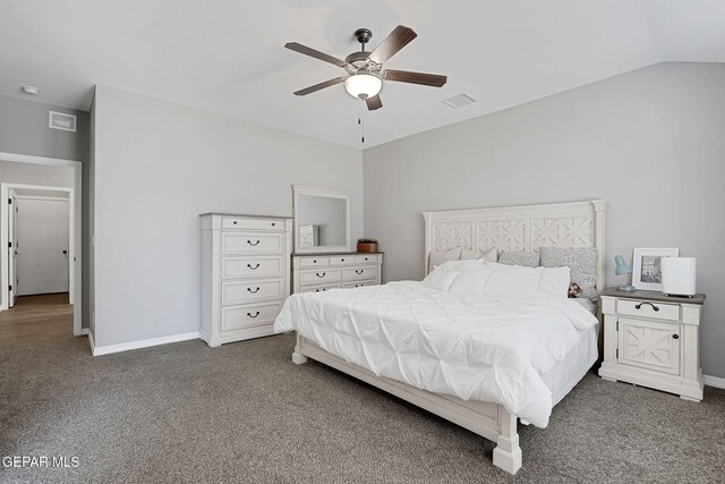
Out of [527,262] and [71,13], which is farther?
[527,262]

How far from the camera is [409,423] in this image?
221 centimetres

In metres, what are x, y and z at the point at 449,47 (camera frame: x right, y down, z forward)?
(0.70, -1.56, 2.82)

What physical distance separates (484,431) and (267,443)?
120 cm

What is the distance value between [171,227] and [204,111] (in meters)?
1.44

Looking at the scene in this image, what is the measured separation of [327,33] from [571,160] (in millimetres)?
2672

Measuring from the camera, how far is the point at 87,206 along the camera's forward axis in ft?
13.9

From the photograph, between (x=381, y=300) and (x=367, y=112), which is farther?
(x=367, y=112)

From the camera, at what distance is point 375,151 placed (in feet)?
18.8

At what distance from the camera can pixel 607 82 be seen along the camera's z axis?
10.9 feet

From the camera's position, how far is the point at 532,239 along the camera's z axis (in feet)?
12.5

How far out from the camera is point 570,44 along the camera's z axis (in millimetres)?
2768

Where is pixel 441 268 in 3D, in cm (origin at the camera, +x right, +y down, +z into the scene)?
(89, 29, 397)

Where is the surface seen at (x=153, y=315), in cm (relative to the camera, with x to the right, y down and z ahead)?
(-230, 81, 387)

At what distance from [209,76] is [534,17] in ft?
9.23

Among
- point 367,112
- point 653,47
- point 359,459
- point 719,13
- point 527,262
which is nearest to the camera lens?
point 359,459

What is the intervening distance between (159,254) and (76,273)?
1.24 metres

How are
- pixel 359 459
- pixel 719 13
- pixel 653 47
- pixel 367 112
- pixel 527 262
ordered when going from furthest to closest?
pixel 367 112
pixel 527 262
pixel 653 47
pixel 719 13
pixel 359 459

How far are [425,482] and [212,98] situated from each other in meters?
4.01

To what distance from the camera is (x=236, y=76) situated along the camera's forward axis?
11.0 feet

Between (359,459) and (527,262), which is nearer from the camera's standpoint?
(359,459)

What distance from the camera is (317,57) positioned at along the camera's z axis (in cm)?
232

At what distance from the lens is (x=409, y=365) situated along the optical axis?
2.18m
